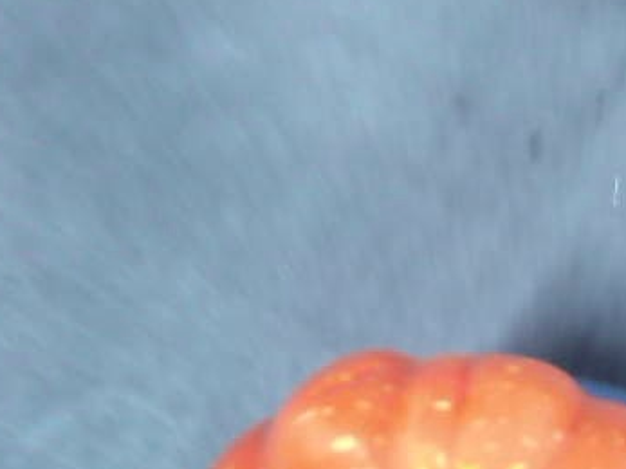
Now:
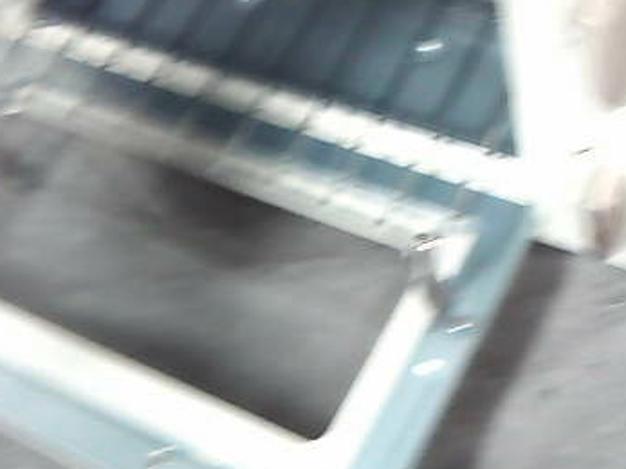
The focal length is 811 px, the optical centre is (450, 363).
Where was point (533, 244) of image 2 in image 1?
out of view
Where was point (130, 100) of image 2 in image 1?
out of view
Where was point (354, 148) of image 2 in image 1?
out of view
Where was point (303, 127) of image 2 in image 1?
out of view
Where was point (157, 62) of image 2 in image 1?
out of view
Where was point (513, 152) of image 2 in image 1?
out of view
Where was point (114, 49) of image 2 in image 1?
out of view
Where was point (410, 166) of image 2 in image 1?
out of view
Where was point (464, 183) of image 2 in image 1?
out of view
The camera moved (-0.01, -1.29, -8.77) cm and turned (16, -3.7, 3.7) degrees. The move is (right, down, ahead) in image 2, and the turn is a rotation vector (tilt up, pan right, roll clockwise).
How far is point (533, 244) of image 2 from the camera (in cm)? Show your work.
Match in image 1: out of view, so can't triangulate
Depth ≈ 35.7 cm
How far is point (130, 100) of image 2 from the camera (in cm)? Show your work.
Match in image 1: out of view, so can't triangulate
Depth ≈ 38.8 cm
